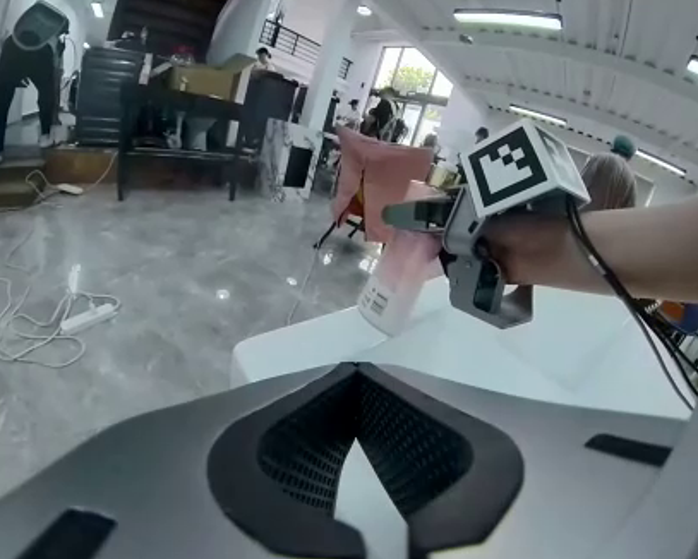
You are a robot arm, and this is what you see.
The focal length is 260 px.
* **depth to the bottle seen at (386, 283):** 0.33 m
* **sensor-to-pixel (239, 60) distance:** 1.95 m
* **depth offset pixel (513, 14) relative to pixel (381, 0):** -0.72 m
